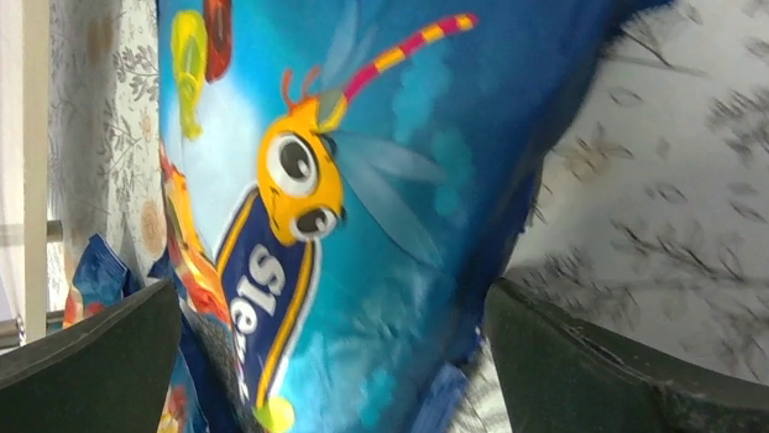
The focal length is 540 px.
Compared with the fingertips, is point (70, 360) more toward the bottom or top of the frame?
Bottom
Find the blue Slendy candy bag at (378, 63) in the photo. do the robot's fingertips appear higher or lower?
Lower
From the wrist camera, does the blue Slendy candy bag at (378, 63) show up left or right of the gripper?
Right
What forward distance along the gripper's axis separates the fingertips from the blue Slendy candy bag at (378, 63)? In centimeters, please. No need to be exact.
Around 4 centimeters
